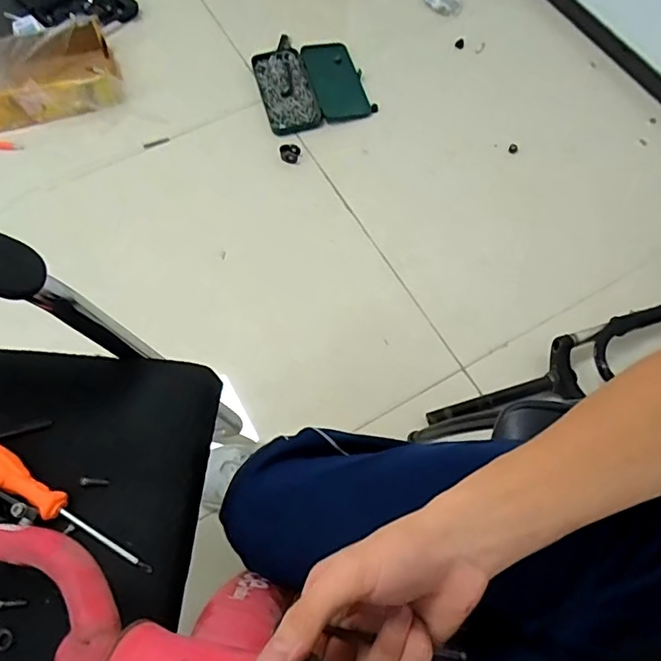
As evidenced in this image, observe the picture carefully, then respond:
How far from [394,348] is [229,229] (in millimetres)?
435

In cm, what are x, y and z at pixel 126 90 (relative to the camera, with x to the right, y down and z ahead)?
(-48.2, -56.7, 127.4)

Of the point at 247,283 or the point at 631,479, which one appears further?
the point at 247,283

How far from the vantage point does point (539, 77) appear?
127.3cm

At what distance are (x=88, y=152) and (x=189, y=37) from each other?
1.367 feet

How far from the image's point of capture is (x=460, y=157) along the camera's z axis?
1.22 metres

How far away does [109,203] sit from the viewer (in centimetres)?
121.3

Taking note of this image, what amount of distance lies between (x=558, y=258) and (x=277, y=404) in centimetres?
71.0

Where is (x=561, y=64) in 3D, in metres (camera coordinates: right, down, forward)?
(0.549, -0.633, 1.284)

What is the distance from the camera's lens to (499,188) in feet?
3.95

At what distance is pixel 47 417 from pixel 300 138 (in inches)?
35.54

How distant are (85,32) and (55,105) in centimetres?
21.2

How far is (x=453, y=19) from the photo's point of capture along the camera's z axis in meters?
1.35

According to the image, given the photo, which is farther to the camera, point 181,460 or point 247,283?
point 247,283

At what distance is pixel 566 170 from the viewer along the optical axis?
1.21 meters

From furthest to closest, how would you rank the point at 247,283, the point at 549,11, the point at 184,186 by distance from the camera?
1. the point at 549,11
2. the point at 184,186
3. the point at 247,283

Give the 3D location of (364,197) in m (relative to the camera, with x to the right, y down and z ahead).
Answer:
(0.075, -0.290, 1.179)

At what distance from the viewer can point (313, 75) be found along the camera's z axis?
1283mm

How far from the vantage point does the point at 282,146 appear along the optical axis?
3.924 feet

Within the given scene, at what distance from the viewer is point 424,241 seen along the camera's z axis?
3.763 feet

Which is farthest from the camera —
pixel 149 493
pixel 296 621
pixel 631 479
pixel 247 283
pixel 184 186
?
pixel 184 186

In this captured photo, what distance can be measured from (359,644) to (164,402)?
0.31m

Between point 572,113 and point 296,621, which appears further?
point 572,113
